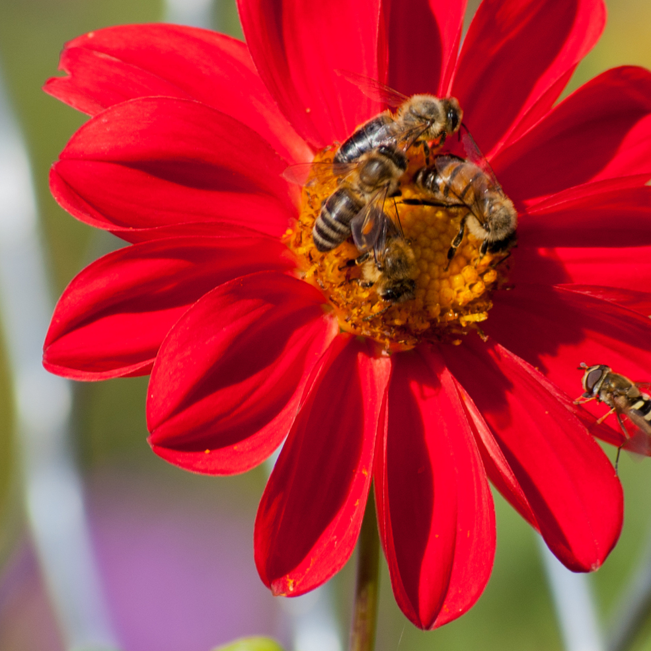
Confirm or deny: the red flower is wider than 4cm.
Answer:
Yes.
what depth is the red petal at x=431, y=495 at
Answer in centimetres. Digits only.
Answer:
14.3
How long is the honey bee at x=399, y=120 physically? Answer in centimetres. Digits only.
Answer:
1.2
